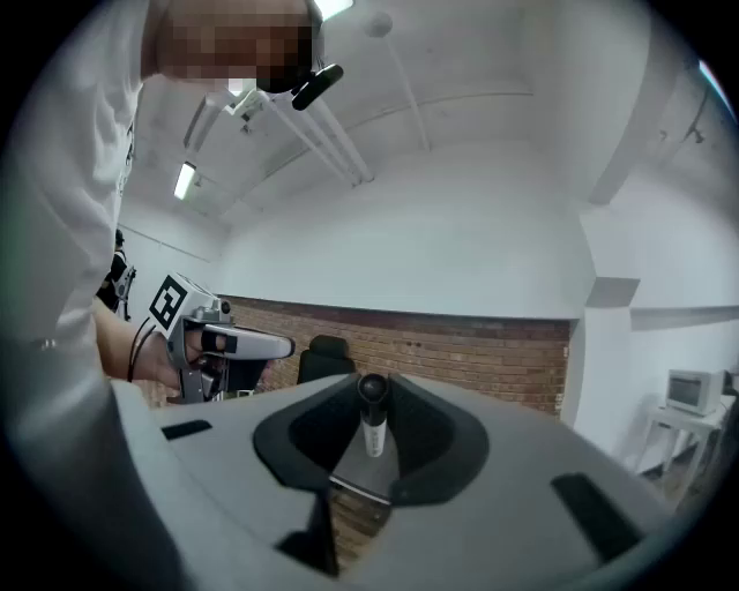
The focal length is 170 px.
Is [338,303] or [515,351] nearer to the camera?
[515,351]

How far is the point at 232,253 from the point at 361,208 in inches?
129.34

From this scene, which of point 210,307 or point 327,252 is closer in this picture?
point 210,307

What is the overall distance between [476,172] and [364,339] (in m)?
1.736

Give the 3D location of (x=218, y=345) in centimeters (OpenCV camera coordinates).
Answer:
(-18.7, 6.7, 16.6)

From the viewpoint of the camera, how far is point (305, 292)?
1703 millimetres

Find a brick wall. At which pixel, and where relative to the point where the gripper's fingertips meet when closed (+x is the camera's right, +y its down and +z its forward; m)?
[486, 358], offset (0.765, 0.396, 0.893)

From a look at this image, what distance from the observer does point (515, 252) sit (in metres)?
0.946

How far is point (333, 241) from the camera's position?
5.602 ft

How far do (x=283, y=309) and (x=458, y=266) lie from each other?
1.962 meters

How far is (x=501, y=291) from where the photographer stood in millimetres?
944

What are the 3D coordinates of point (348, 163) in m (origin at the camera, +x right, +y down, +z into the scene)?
(-0.262, -1.365, 1.609)

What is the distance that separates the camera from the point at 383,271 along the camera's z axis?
4.444ft

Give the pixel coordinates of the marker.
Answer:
(373,424)

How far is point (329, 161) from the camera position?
1.512m

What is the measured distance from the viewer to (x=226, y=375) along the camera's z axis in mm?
199

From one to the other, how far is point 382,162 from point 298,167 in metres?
1.180

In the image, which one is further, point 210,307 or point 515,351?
point 515,351

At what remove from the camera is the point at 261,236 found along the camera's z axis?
258.7cm
